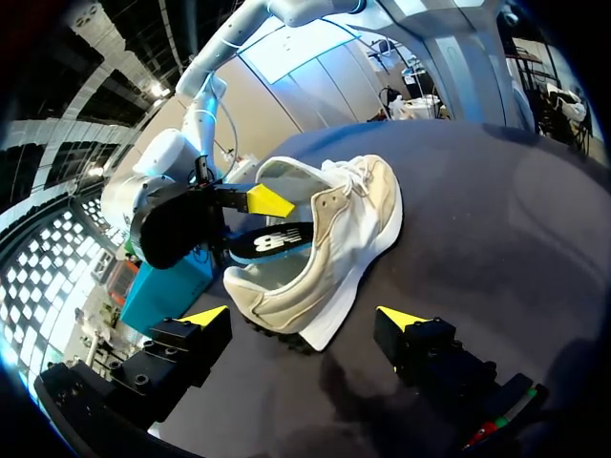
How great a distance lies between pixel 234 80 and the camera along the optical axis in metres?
1.602

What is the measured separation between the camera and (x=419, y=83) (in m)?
1.607

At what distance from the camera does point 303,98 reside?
195.0 centimetres

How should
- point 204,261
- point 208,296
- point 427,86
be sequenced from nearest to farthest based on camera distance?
point 208,296
point 204,261
point 427,86

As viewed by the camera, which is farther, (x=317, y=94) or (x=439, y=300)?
(x=317, y=94)

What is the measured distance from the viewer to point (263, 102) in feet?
6.006

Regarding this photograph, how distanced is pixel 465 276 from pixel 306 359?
0.190 m

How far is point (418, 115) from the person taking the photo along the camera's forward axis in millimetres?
1695

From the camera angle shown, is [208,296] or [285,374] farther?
[208,296]

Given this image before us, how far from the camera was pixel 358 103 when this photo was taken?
2.217 metres

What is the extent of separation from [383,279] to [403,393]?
0.420ft

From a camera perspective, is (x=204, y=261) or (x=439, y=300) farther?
(x=204, y=261)

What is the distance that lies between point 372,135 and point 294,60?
169.7 cm

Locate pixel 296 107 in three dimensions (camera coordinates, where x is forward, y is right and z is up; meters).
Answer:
(1.977, -0.081, 1.443)

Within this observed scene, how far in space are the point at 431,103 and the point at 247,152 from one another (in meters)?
2.156

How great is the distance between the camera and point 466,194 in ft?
0.658

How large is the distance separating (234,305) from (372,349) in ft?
0.847

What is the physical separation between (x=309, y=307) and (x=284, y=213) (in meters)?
0.088

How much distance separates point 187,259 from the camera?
1.343 feet

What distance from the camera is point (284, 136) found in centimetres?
209.9

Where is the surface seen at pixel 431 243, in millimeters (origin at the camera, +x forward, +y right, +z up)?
(198, 146, -11)

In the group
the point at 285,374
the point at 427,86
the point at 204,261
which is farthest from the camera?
the point at 427,86

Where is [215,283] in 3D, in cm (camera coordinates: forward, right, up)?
(43.3, -20.7, -11.7)
